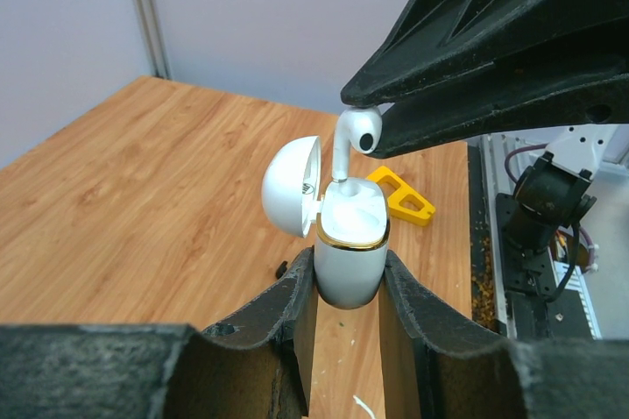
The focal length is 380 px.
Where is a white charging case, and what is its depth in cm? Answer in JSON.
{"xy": [348, 215], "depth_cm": 11.4}
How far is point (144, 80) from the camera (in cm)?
79.5
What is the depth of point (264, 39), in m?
0.764
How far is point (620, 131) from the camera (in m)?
0.726
